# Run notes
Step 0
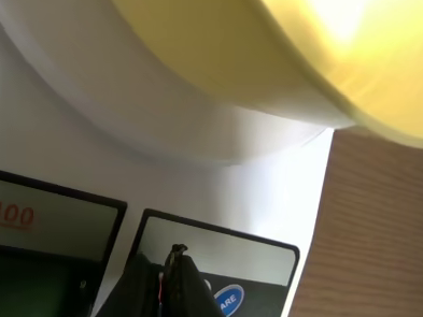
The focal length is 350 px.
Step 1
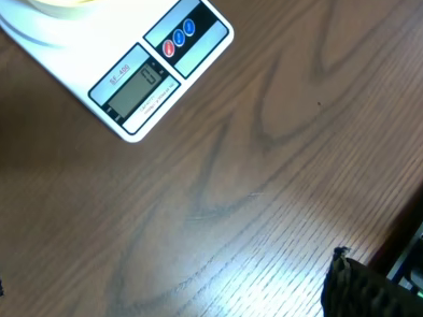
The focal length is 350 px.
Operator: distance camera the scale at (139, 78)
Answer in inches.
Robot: 12.2
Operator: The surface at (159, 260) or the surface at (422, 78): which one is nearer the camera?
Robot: surface at (159, 260)
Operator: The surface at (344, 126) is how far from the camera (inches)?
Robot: 14.8
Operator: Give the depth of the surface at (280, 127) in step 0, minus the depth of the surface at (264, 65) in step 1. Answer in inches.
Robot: -9.8
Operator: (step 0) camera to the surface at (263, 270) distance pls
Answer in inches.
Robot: 4.9
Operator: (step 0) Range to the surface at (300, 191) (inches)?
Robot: 5.3
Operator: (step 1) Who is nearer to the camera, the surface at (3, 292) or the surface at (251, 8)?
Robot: surface at (3, 292)
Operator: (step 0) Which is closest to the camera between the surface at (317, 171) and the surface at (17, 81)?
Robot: surface at (17, 81)
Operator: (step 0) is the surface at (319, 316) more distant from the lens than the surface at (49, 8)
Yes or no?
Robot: yes
